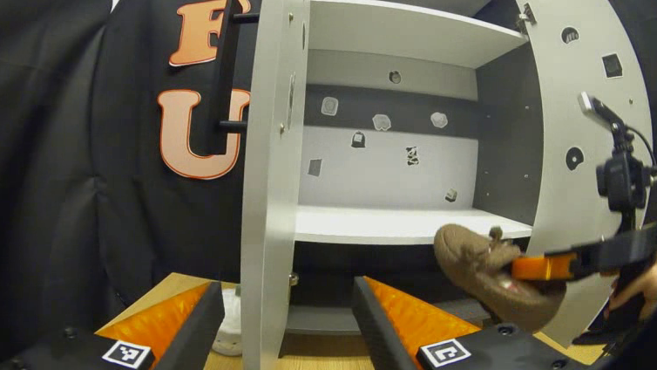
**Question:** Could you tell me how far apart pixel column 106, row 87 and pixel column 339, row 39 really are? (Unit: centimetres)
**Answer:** 77.9 cm.

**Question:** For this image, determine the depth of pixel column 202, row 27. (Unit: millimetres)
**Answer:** 713 mm.

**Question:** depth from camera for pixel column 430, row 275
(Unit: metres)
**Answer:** 0.654 m.

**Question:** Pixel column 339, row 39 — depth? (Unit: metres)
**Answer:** 0.605 m.

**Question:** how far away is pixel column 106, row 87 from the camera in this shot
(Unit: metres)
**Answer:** 0.661 m.

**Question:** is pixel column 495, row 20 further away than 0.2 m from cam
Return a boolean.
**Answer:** True

